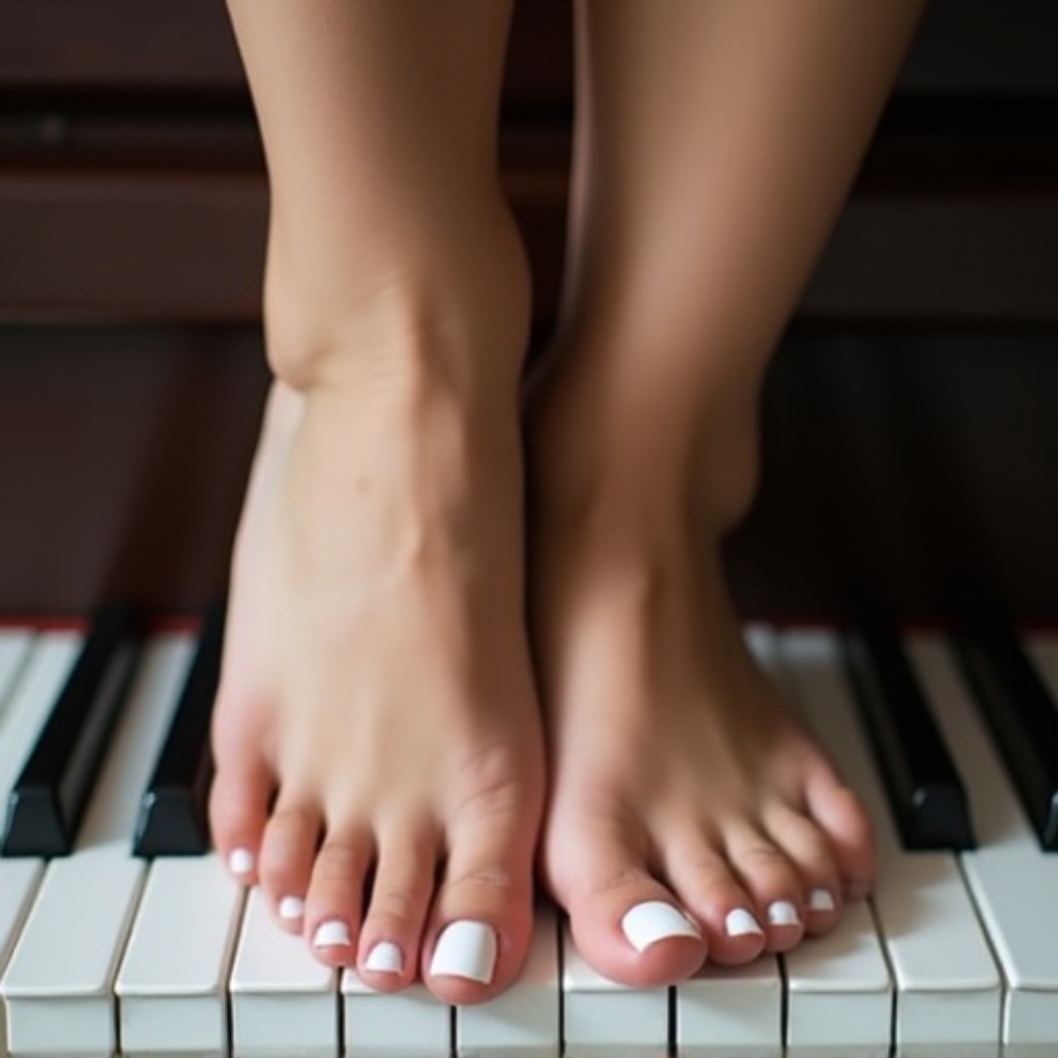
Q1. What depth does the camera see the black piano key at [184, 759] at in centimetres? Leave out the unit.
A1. 72.7

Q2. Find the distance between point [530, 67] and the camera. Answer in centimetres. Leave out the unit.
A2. 77.3

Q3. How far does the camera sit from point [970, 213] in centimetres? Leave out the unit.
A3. 75.9

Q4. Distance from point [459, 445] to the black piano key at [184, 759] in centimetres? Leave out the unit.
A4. 10.0

